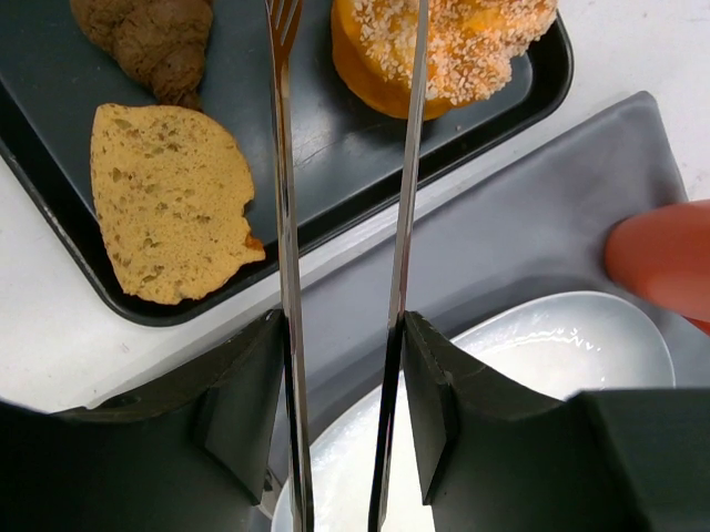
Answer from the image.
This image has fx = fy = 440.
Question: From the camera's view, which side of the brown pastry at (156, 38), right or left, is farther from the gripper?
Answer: Left.

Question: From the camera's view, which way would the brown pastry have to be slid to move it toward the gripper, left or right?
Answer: Right.

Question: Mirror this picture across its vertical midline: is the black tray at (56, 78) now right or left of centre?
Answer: Right.

